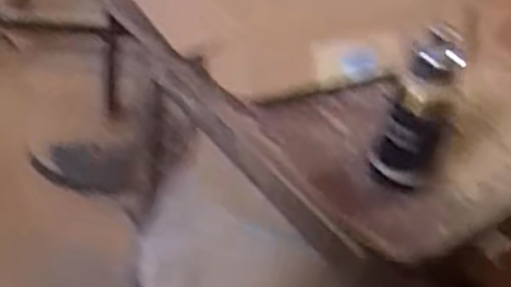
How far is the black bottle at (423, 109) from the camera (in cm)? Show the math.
Edges: (455, 31), (390, 186)
Physical span: about 18.2 cm
Span in the image = sqrt((455 - 390)^2 + (186 - 31)^2) = 168 px
Focal length: about 760 px
Depth = focal length * physical span / span in the image = 760 * 18.2 / 168 = 82.3 cm
